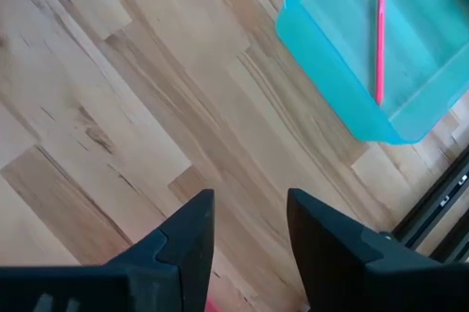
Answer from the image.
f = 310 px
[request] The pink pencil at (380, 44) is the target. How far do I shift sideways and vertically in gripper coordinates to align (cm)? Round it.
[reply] It's 17 cm right and 4 cm up in the gripper's frame.
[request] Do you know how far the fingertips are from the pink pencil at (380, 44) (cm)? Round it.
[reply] 33 cm in a straight line.
